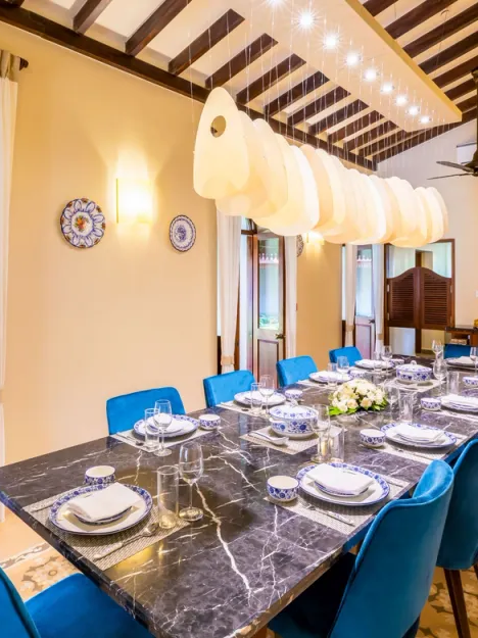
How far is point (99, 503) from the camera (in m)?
1.29
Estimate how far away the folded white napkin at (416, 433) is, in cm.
189.7
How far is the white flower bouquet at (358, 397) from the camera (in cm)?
228.5
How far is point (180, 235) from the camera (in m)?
3.72
